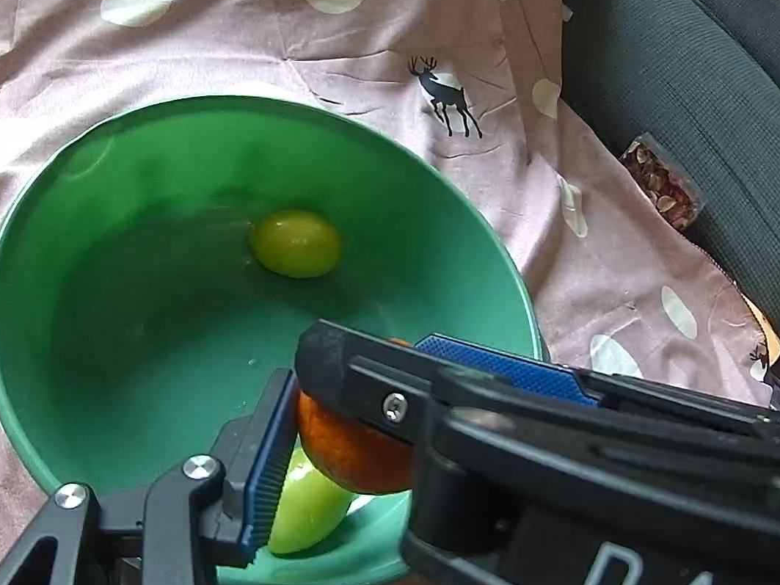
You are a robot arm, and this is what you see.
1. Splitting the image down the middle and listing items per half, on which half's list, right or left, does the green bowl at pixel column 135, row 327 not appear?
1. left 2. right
2
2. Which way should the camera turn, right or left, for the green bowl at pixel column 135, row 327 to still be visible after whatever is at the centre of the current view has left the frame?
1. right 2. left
2
